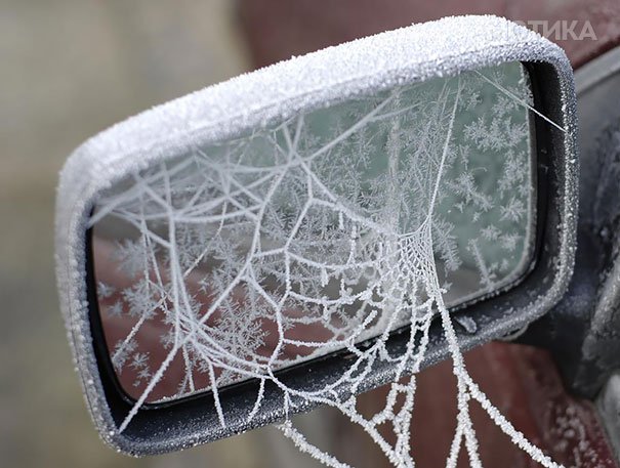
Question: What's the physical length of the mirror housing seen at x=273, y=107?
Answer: 7.4 inches

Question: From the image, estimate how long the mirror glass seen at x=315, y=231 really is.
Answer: 6.7 inches

